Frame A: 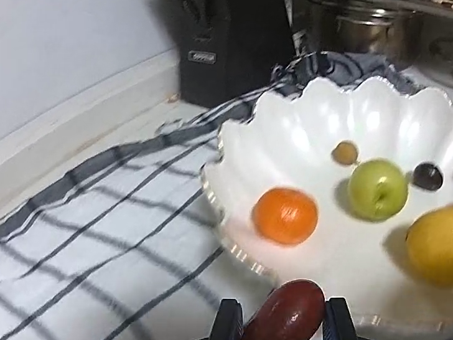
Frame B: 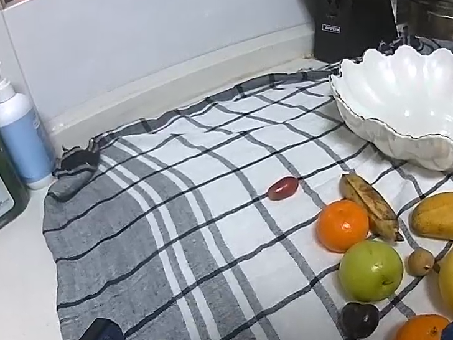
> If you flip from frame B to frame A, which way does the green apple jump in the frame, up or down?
up
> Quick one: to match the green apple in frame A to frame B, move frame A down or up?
down
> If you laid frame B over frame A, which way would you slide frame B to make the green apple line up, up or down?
up
